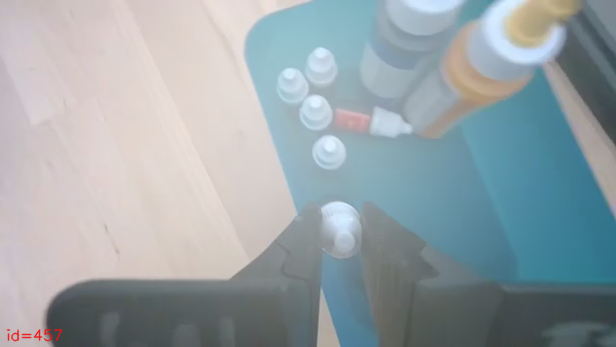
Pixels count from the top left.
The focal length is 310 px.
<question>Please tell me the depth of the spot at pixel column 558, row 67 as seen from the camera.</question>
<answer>Roughly 20.5 centimetres.</answer>
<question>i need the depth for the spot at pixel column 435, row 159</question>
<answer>Roughly 19.7 centimetres from the viewpoint.</answer>
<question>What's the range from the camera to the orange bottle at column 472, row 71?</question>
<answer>The depth is 12.3 centimetres.</answer>
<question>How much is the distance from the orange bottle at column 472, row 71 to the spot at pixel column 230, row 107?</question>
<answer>Approximately 14.4 centimetres.</answer>
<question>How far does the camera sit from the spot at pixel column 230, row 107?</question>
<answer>The depth is 20.6 centimetres.</answer>
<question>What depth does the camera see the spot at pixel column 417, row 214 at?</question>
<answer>The spot at pixel column 417, row 214 sits about 19.3 centimetres away.</answer>
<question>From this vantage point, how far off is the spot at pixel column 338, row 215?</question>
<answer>That's 10.3 centimetres.</answer>
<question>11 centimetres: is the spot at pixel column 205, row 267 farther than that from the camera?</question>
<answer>yep</answer>
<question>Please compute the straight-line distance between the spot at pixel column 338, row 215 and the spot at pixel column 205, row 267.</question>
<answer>It's about 12.4 centimetres.</answer>
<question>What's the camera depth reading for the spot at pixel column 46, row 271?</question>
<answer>Maybe 19.4 centimetres.</answer>
